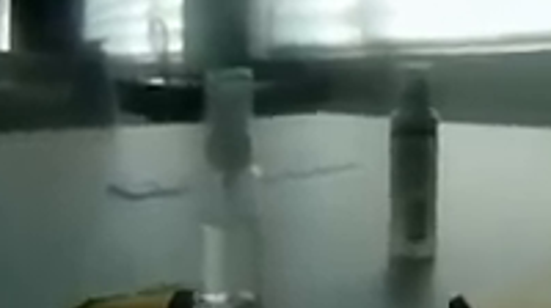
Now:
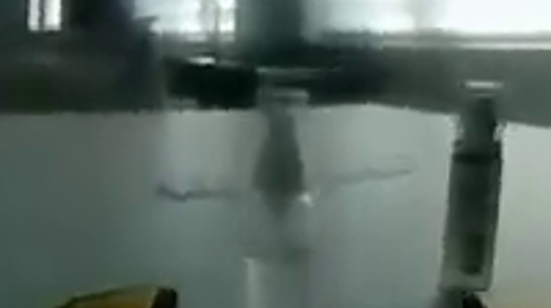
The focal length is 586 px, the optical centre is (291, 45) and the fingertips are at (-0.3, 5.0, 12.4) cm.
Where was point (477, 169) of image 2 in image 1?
[415, 142]
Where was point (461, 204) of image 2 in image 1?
[401, 174]
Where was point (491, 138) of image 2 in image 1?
[427, 114]
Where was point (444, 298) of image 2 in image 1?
[392, 266]
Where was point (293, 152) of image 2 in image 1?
[241, 126]
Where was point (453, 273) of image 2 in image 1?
[399, 242]
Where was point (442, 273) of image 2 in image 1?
[389, 243]
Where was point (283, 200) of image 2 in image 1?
[233, 171]
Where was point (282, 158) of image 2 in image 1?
[230, 130]
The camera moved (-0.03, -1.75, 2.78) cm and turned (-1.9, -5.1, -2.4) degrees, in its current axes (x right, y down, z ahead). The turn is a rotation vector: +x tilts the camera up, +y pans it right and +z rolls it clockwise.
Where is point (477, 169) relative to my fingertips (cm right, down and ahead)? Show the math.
Match in image 1: (415, 142)
Lens distortion: too large to triangulate
Estimated depth ≈ 30.3 cm
Right of the camera ≈ 10.2 cm
Down from the camera ≈ 6.7 cm
From the fingertips = (right, down, depth) - fingertips = (10.2, 6.7, 30.3) - (-0.3, 5.0, 12.4) = (10.5, 1.7, 17.9) cm
Is that point where the fingertips would close? no
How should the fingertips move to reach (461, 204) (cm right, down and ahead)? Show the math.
Match in image 1: (401, 174)
Lens distortion: too large to triangulate
Estimated depth ≈ 30.5 cm
Right of the camera ≈ 9.4 cm
Down from the camera ≈ 8.8 cm
From the fingertips = (right, down, depth) - fingertips = (9.4, 8.8, 30.5) - (-0.3, 5.0, 12.4) = (9.7, 3.8, 18.1) cm
Is that point where the fingertips would close? no
